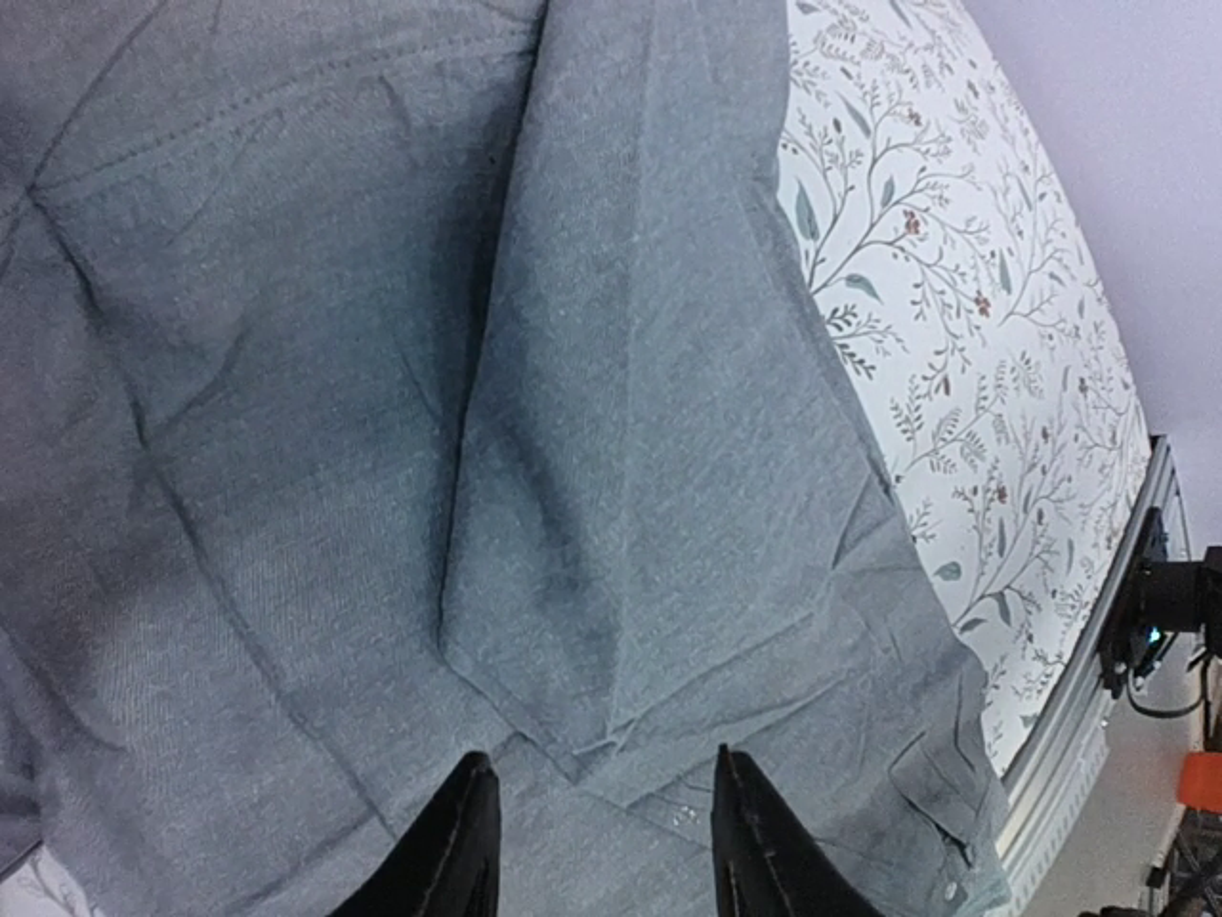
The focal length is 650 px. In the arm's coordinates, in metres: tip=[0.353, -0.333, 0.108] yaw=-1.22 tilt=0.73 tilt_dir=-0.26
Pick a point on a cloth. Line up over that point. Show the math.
Cloth: at (422, 371)
Where the gripper would land: (448, 663)
Gap right in the picture ≈ -0.010 m
Gap up in the picture ≈ 0.089 m
Picture right, in the arm's axes = (cos(yaw), sin(yaw)) = (cos(-1.22), sin(-1.22)) = (0.344, -0.939)
Picture up, in the arm's axes = (-sin(yaw), cos(yaw)) = (0.939, 0.344)
Move = gap right × picture right + gap up × picture up = -0.010 × (0.344, -0.939) + 0.089 × (0.939, 0.344) = (0.080, 0.040) m
Target = tip + move = (0.353, -0.333) + (0.080, 0.040) = (0.433, -0.293) m
Length of the move = √(0.080² + 0.040²) = 0.089 m
Lined up to begin with (within 0.02 m)? 0.089 ≥ 0.02, so no
